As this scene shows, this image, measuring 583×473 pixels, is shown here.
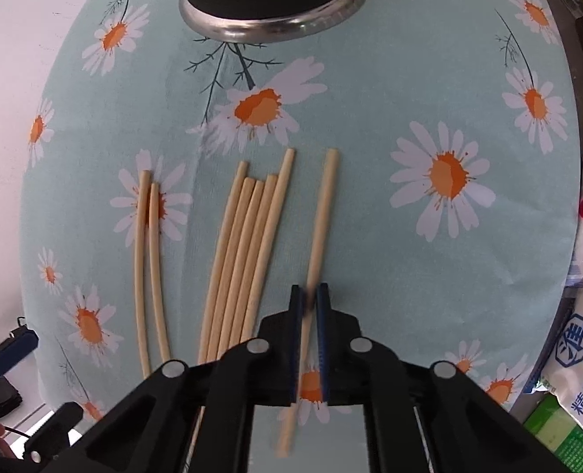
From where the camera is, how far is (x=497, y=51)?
0.10m

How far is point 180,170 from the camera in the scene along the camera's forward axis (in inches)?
4.98

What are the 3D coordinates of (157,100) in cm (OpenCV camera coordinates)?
(-7.5, -7.4, 12.3)

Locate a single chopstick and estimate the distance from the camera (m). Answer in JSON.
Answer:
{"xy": [322, 217], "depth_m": 0.124}

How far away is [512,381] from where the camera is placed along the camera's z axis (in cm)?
12.5

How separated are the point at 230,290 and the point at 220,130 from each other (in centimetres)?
7.8

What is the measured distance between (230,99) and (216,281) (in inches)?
3.58

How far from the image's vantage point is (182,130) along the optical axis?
0.407 feet

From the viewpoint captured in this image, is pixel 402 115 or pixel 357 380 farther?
pixel 402 115

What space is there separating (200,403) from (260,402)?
0.02 metres

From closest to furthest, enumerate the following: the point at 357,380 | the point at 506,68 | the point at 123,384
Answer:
the point at 357,380 → the point at 506,68 → the point at 123,384

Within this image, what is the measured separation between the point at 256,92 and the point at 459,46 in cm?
12.3

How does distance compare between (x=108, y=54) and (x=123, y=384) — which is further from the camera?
(x=123, y=384)

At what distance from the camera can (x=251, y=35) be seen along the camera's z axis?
113mm

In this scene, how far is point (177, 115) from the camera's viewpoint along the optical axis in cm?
12.3

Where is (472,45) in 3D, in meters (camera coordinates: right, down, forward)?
(0.108, -0.116, 0.105)

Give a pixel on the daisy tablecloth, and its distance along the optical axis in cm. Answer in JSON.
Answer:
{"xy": [398, 81], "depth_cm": 11.4}

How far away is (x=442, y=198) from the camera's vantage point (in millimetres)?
119

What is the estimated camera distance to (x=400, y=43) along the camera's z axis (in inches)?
4.35
